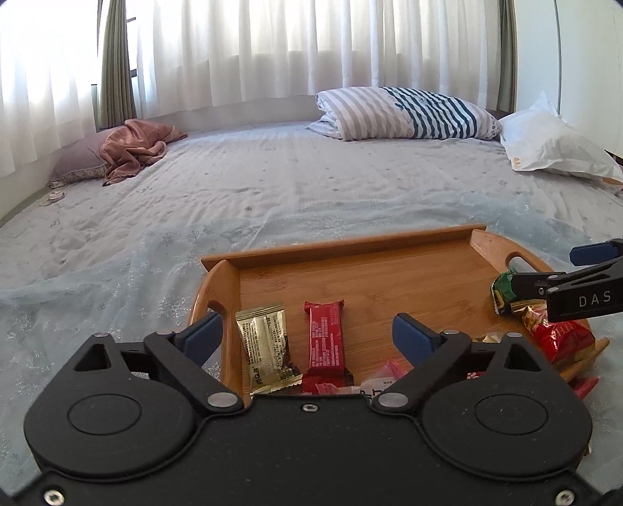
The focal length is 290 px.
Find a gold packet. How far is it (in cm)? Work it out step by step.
Pixel: (267, 346)
Opposite edges: (245, 353), (287, 343)
Span in the image = sqrt((287 - 245)**2 + (353 - 343)**2) = 43 px
Physical span ~ 3.2 cm
Depth = focal length * physical span / span in the image = 290 * 3.2 / 43 = 21.6 cm
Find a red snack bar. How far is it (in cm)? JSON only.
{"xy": [325, 339], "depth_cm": 21.5}
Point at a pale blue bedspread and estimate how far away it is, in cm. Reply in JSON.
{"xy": [272, 228], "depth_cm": 40.4}
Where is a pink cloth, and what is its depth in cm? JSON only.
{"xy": [136, 150], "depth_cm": 82.6}
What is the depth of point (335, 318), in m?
0.233
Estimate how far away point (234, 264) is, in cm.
31.5
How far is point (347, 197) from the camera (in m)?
0.512
